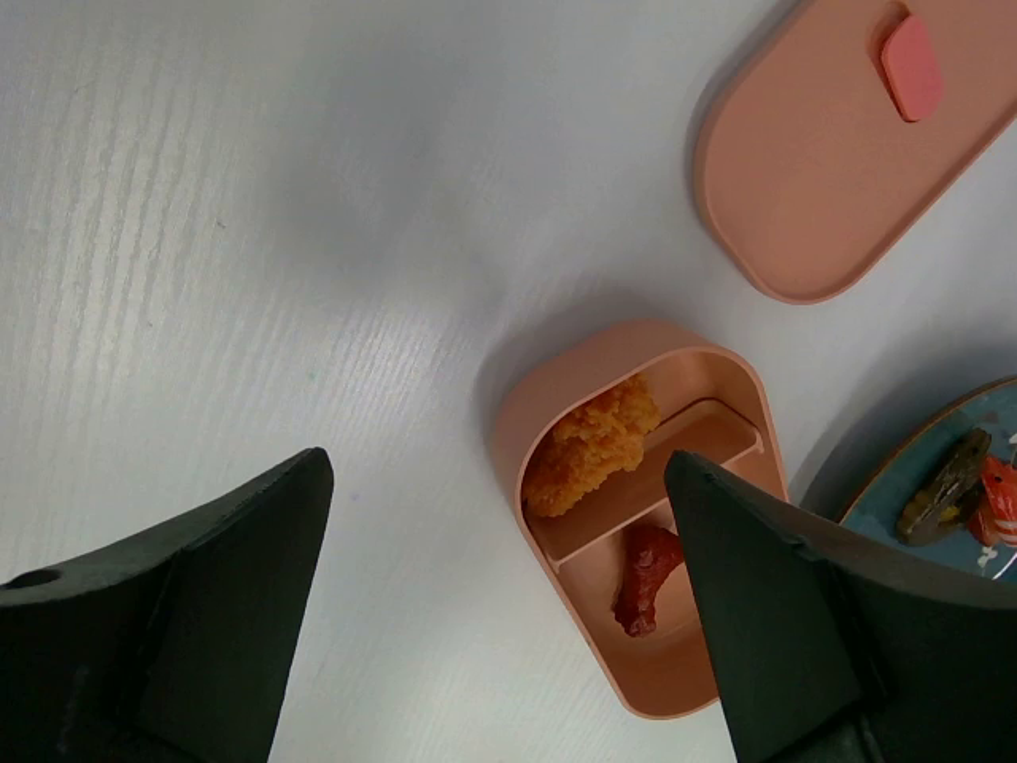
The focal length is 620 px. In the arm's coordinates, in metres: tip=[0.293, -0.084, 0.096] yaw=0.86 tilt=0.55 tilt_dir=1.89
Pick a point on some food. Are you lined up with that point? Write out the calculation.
Food: at (655, 552)
Spot straight below the gripper: (433, 350)
Error right in the image ≈ 0.089 m
Error up in the image ≈ -0.093 m
Image right, in the arm's axes = (cos(yaw), sin(yaw)) = (cos(0.86), sin(0.86)) = (0.652, 0.758)
Image up, in the arm's axes = (-sin(yaw), cos(yaw)) = (-0.758, 0.652)
Move = error right * image right + error up * image up = 0.089 * (0.652, 0.758) + (-0.093) * (-0.758, 0.652) = (0.129, 0.007) m
Goal = tip + move = (0.293, -0.084) + (0.129, 0.007) = (0.422, -0.077) m
Distance to move = sqrt(0.129^2 + 0.007^2) = 0.129 m
Lined up (within 0.02 m)? 0.129 >= 0.02, so no
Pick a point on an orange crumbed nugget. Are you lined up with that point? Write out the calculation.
Orange crumbed nugget: at (595, 441)
Spot straight below the gripper: (433, 350)
Error right in the image ≈ 0.049 m
Error up in the image ≈ -0.026 m
Image right, in the arm's axes = (cos(yaw), sin(yaw)) = (cos(0.86), sin(0.86)) = (0.652, 0.758)
Image up, in the arm's axes = (-sin(yaw), cos(yaw)) = (-0.758, 0.652)
Move = error right * image right + error up * image up = 0.049 * (0.652, 0.758) + (-0.026) * (-0.758, 0.652) = (0.052, 0.020) m
Goal = tip + move = (0.293, -0.084) + (0.052, 0.020) = (0.345, -0.064) m
Distance to move = sqrt(0.052^2 + 0.020^2) = 0.056 m
Lined up (within 0.02 m)? 0.056 >= 0.02, so no
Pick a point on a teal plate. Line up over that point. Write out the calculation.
Teal plate: at (990, 409)
Spot straight below the gripper: (433, 350)
Error right in the image ≈ 0.278 m
Error up in the image ≈ -0.051 m
Image right, in the arm's axes = (cos(yaw), sin(yaw)) = (cos(0.86), sin(0.86)) = (0.652, 0.758)
Image up, in the arm's axes = (-sin(yaw), cos(yaw)) = (-0.758, 0.652)
Move = error right * image right + error up * image up = 0.278 * (0.652, 0.758) + (-0.051) * (-0.758, 0.652) = (0.220, 0.177) m
Goal = tip + move = (0.293, -0.084) + (0.220, 0.177) = (0.513, 0.093) m
Distance to move = sqrt(0.220^2 + 0.177^2) = 0.282 m
Lined up to begin with (within 0.02 m)? 0.282 >= 0.02, so no
